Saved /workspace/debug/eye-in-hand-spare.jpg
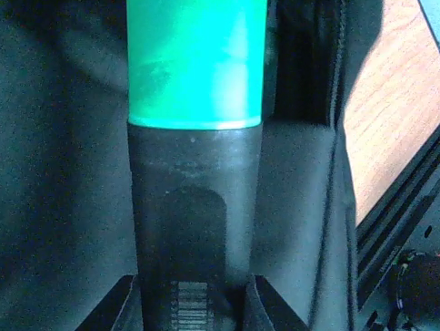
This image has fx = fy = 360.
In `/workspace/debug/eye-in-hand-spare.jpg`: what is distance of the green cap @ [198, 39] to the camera Somewhere near 0.062 meters.
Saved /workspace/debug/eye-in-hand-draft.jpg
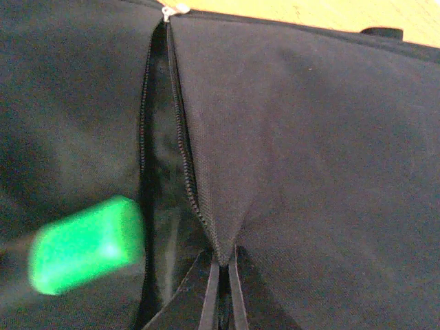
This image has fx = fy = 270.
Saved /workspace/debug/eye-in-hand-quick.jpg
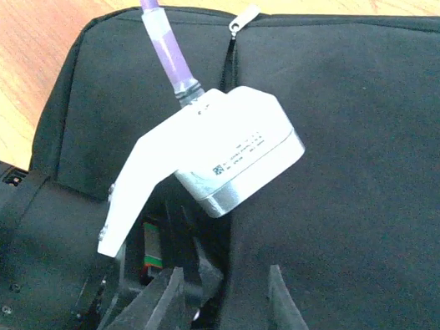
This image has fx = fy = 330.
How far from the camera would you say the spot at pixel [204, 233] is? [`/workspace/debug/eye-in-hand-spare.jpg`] 0.073 meters from the camera.
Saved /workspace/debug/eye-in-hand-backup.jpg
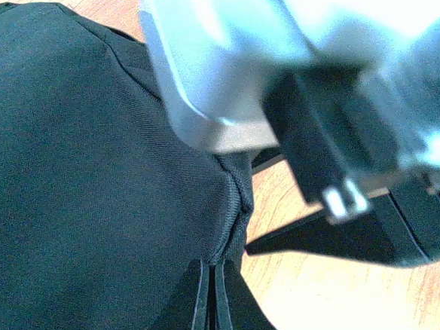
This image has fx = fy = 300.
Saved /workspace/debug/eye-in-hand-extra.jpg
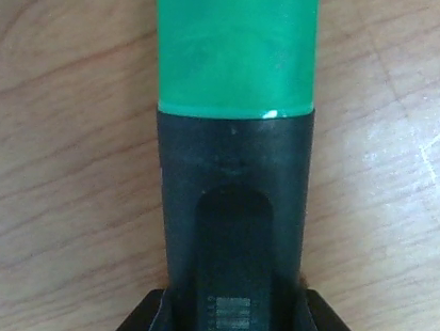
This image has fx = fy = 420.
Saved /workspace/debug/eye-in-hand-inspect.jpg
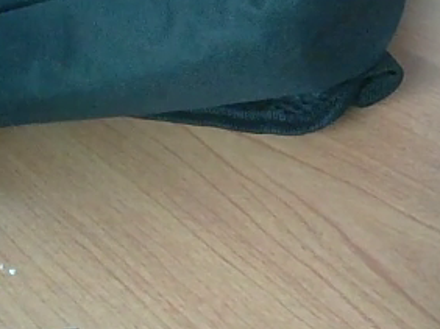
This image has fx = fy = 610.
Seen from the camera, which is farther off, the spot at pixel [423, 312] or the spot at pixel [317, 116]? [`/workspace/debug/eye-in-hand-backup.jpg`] It's the spot at pixel [423, 312].
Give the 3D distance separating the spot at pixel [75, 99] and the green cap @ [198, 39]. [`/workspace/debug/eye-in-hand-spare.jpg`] I get 0.146 meters.
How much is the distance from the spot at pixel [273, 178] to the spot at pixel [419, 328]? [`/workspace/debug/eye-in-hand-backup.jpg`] Approximately 0.152 meters.
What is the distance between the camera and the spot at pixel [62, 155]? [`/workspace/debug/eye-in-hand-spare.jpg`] Around 0.183 meters.
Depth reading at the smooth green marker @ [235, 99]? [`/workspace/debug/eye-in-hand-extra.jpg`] Depth: 0.065 meters.
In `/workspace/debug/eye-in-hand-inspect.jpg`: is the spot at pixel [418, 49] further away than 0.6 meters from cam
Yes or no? no
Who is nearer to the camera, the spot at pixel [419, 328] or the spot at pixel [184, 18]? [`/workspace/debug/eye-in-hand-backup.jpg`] The spot at pixel [184, 18] is closer.
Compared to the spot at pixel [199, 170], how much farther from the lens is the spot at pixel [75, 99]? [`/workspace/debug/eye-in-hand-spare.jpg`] My estimate is 0.118 meters.
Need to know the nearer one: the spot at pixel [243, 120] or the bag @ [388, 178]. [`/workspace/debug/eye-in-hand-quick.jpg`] Should be the spot at pixel [243, 120].
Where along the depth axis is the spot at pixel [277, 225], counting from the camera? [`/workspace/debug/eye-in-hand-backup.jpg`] Somewhere near 0.237 meters.
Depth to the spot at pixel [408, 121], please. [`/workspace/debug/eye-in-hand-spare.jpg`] 0.373 meters, roughly.
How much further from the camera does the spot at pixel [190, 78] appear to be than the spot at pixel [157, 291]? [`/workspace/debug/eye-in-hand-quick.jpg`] My estimate is 0.059 meters.
